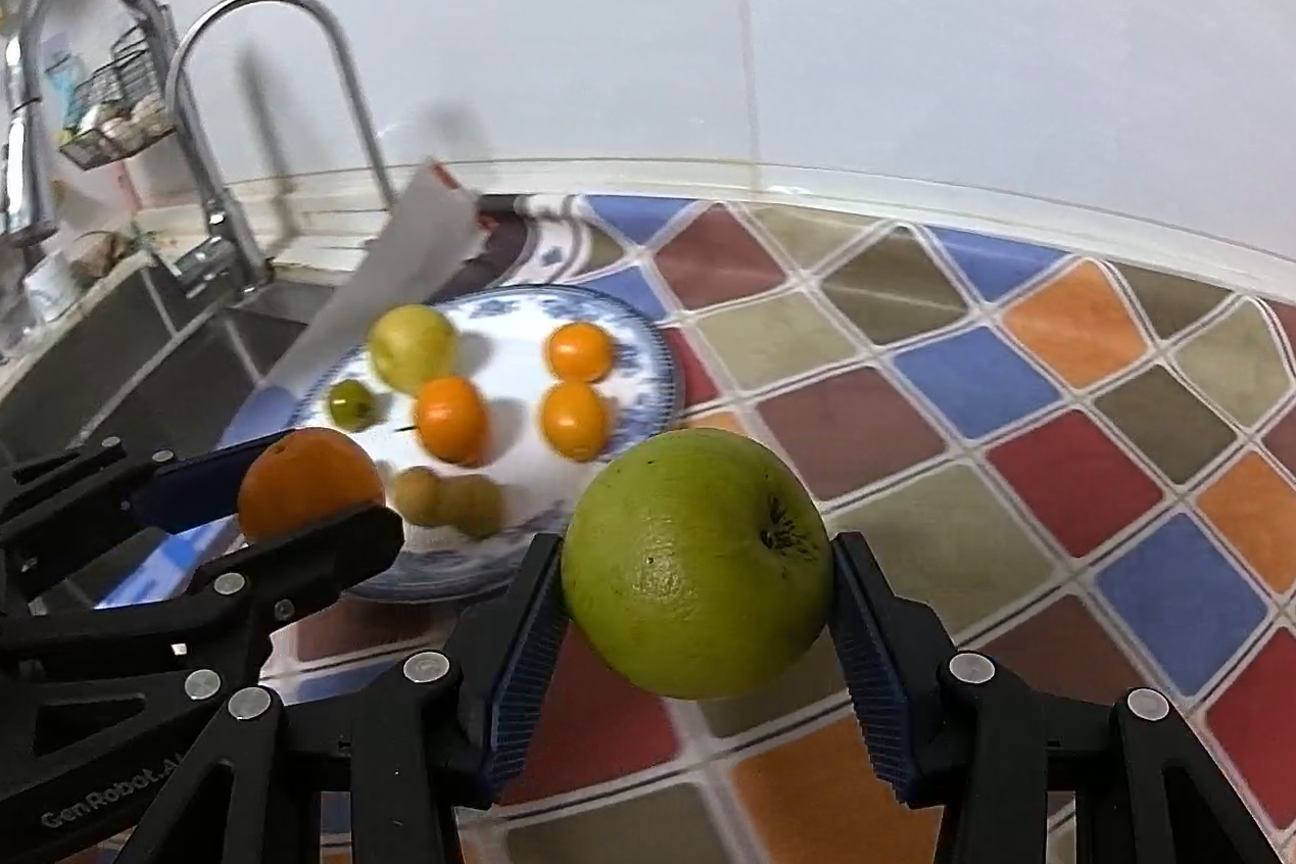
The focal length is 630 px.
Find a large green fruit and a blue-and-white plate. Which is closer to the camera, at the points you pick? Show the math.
Large green fruit: at (697, 552), depth ≈ 9.2 cm
Blue-and-white plate: at (504, 326), depth ≈ 35.6 cm
Comparison: 9.2 < 35.6
Closer: large green fruit
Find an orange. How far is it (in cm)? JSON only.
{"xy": [317, 474], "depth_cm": 13.7}
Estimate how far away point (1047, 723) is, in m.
0.07
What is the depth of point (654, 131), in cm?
37.9
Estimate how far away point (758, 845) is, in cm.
15.0
